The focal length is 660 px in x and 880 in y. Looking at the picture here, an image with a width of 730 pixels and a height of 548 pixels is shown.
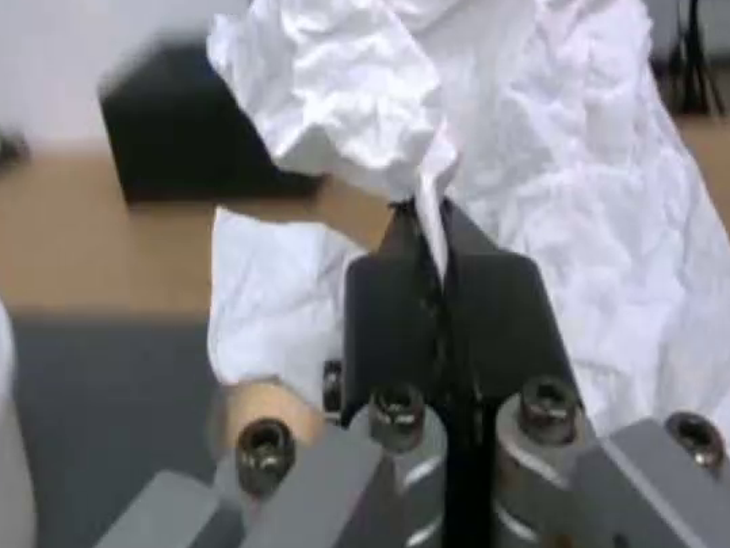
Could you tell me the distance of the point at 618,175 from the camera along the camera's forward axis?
6.65 inches

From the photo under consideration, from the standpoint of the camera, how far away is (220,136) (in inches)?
23.25

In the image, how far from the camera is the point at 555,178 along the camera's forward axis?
16.7 cm

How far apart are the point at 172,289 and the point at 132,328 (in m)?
0.046

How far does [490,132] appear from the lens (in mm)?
167

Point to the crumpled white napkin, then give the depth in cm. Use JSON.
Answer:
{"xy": [519, 91], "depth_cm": 16.8}

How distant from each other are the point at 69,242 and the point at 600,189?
59.1cm

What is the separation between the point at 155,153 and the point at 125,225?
0.230 feet

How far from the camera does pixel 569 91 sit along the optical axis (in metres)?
0.170

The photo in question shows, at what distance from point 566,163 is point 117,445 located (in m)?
0.350

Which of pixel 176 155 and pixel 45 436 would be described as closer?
pixel 45 436

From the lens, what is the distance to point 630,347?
0.511 ft

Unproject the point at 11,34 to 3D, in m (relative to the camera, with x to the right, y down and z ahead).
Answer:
(-0.416, -0.211, 0.767)

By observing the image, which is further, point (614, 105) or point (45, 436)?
point (45, 436)

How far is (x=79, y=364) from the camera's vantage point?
495 millimetres

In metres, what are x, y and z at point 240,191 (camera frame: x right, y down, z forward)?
(-0.118, -0.058, 0.619)

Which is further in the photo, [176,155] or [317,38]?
[176,155]

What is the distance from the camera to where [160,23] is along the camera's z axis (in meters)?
0.716
